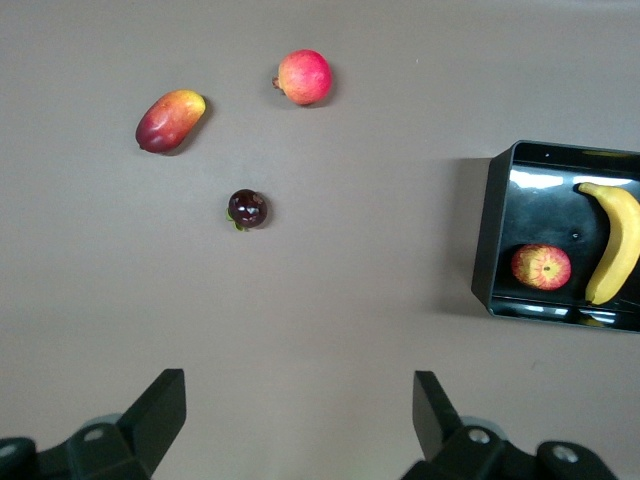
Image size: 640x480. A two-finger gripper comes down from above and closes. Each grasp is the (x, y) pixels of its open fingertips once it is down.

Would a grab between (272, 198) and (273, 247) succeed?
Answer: No

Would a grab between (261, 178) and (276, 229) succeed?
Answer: No

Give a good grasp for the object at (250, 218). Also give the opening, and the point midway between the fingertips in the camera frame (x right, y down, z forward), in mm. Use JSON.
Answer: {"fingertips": [[248, 184], [250, 234]], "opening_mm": 78, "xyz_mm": [-117, -55, 615]}

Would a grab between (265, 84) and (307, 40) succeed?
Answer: No

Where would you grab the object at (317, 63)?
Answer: [[285, 101], [331, 63]]

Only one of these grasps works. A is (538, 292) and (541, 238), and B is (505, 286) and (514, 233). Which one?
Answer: A

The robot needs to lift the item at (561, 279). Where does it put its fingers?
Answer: [[527, 291], [546, 238]]

